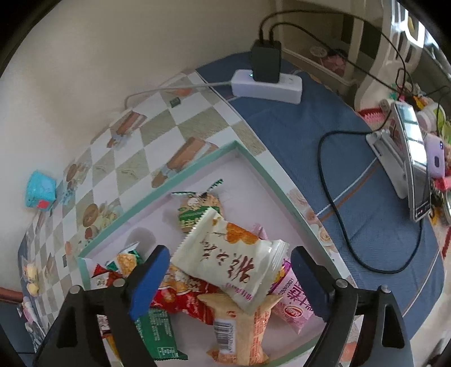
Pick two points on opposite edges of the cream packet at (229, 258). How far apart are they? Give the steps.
True size: about 5.1 cm
Opposite edges: (213, 285), (247, 230)
Size in the image = sqrt((247 - 213)^2 + (285 - 230)^2) = 65 px
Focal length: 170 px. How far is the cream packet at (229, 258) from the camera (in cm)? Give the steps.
Distance from the camera = focal length * true size / size in the image = 170 * 5.1 / 65 = 13.3 cm
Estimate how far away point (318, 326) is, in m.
0.13
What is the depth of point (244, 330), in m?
0.10
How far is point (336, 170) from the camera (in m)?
0.19
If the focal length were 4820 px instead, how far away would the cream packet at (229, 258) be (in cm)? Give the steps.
Distance from the camera = focal length * true size / size in the image = 4820 * 5.1 / 65 = 378.2 cm
